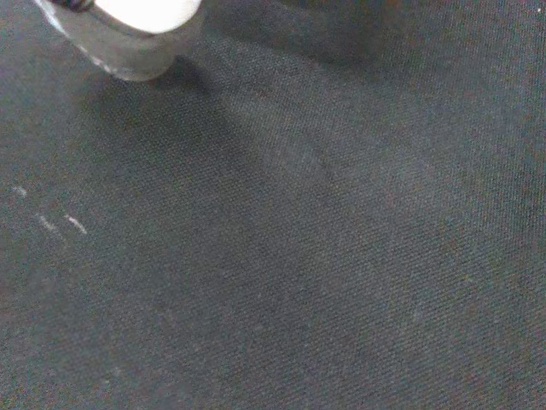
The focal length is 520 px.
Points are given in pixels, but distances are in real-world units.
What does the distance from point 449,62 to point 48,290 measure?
0.12m

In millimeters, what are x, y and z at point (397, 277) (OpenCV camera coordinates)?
(28, 16, 119)

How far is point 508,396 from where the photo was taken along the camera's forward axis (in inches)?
4.36

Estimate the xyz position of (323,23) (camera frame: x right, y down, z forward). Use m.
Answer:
(0.013, -0.050, 0.144)

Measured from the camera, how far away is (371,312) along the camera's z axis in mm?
116

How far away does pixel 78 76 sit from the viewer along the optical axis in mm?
133

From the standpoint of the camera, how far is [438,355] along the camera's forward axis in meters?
0.11

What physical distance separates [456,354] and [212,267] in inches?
2.22

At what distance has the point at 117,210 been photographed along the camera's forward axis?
12.1cm

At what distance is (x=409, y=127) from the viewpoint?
13.4cm

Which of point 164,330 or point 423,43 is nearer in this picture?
point 164,330

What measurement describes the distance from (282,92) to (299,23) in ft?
0.07

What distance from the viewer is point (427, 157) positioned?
13.1 centimetres

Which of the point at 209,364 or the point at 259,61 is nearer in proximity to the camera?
the point at 209,364

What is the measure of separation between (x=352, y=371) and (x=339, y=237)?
0.03m

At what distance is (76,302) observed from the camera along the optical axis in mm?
113

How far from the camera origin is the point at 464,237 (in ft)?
0.41

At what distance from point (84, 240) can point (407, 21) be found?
0.10 m

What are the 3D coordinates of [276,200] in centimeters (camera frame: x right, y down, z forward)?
(0.0, -0.1, 12.5)

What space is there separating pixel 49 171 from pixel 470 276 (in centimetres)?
10.1
